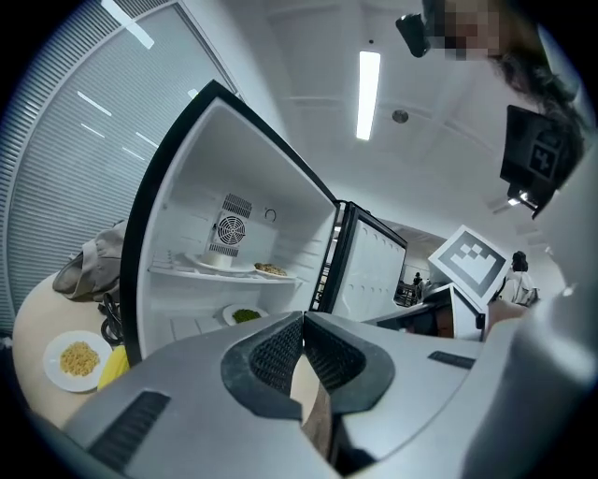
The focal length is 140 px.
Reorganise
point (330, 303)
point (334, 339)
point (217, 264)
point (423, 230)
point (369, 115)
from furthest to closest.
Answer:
point (423, 230) → point (369, 115) → point (330, 303) → point (217, 264) → point (334, 339)

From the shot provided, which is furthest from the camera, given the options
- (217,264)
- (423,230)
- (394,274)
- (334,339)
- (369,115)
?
(423,230)

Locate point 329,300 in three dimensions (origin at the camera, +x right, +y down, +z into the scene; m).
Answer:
(0.077, 0.162, 0.357)

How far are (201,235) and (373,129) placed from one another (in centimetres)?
301.8

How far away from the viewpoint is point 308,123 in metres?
2.316

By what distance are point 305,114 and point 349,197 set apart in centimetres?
184.8

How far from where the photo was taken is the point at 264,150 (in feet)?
0.693

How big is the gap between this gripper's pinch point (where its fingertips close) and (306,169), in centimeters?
25.9

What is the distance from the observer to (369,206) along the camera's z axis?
2.649 metres

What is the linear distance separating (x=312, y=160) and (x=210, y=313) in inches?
132.94

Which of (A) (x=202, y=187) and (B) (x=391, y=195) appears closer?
(A) (x=202, y=187)

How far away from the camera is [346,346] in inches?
2.44

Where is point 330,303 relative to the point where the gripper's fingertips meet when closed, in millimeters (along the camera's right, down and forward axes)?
(71, 116, 247)

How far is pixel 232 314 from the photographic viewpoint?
0.354m

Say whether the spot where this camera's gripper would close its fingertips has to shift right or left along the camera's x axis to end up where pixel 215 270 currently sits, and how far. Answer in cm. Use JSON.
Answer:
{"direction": "left", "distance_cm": 15.6}

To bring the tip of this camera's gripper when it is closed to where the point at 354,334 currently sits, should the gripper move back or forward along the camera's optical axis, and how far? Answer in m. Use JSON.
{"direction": "back", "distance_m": 0.042}

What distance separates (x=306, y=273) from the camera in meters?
0.403

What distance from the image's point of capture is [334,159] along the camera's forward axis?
286.0 centimetres

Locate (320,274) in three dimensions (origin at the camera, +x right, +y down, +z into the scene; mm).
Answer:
(56, 95, 384)

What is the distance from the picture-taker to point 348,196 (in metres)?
2.765

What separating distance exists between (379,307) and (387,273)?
13.9cm

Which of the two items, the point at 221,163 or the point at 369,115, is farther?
the point at 369,115

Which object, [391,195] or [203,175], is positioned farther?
[391,195]

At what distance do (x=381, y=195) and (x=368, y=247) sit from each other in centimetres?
276.2

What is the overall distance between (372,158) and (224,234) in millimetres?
3358

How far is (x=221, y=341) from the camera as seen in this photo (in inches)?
2.37

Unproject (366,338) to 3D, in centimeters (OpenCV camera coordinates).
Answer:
(3.5, 5.2, 6.3)
